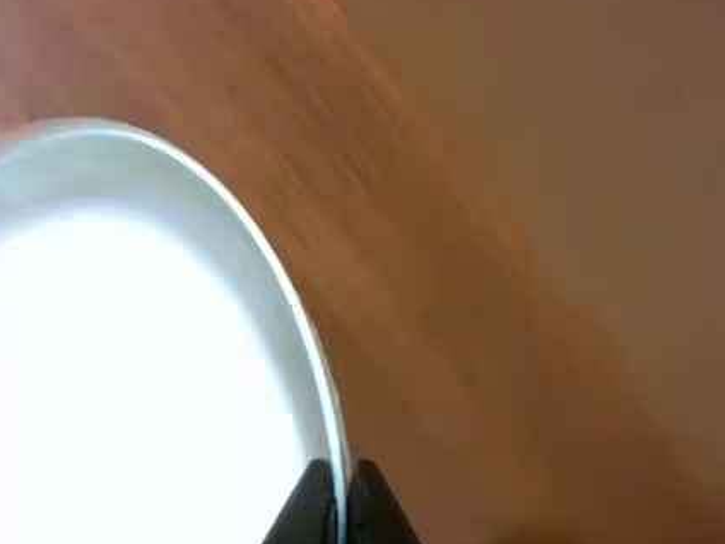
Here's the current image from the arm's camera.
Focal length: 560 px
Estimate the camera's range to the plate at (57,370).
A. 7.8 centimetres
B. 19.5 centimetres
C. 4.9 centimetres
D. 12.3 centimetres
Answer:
D
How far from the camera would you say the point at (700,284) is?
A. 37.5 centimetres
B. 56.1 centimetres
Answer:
A
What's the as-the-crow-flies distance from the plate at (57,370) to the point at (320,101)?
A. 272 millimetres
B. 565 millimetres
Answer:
A
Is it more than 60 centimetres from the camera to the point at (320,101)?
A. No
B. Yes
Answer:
A
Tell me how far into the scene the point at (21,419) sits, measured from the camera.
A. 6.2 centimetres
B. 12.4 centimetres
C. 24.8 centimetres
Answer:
B
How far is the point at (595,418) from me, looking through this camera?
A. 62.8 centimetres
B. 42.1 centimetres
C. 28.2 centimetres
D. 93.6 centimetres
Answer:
B
